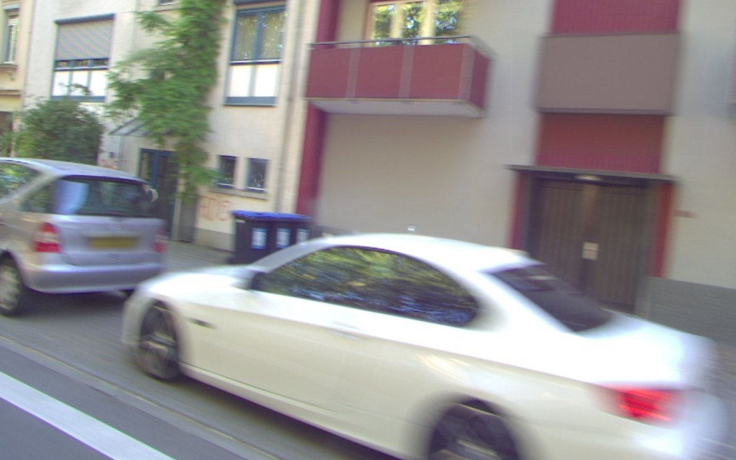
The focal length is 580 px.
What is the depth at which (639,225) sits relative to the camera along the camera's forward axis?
31.3 feet

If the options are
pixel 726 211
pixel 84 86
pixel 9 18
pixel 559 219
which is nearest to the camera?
pixel 726 211

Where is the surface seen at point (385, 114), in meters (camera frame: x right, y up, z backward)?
(0.38, 2.32, -12.01)

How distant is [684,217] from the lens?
8.96 meters

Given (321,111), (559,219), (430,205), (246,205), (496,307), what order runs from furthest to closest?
(246,205), (321,111), (430,205), (559,219), (496,307)

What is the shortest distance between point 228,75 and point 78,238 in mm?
8842

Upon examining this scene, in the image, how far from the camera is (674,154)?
9.09 m

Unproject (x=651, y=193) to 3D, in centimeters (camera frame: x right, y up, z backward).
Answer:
(473, 58, -945)

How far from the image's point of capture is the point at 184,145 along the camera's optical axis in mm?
14683

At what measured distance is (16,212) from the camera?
20.1 ft

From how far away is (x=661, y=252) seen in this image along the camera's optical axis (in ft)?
30.1

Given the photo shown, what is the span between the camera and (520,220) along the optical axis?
1045 centimetres

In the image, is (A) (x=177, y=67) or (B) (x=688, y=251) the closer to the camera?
(B) (x=688, y=251)

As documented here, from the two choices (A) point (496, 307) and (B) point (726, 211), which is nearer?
(A) point (496, 307)

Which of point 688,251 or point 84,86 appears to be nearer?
point 688,251

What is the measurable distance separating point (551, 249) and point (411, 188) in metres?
3.09

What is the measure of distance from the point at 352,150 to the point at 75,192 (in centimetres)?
705

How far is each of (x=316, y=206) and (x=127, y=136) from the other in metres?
5.67

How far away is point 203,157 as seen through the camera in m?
14.2

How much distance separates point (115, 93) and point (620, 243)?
545 inches

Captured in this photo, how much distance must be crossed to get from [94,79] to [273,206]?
26.3 ft

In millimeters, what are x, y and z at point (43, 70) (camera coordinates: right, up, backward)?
(-10239, 4878, -18586)

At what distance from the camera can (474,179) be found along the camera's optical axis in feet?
36.0
